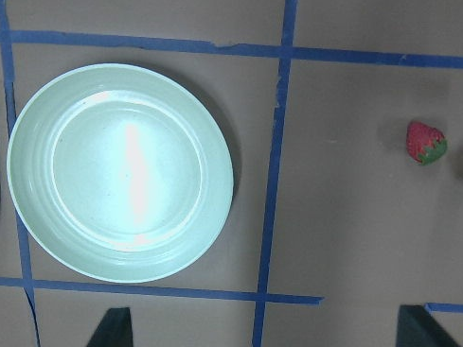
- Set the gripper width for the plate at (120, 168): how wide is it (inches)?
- 7.7 inches.
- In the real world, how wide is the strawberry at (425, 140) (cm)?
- 3.8 centimeters.
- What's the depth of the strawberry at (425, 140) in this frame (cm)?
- 37.1 centimeters.
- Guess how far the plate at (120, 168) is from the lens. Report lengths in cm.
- 40.5 centimeters.
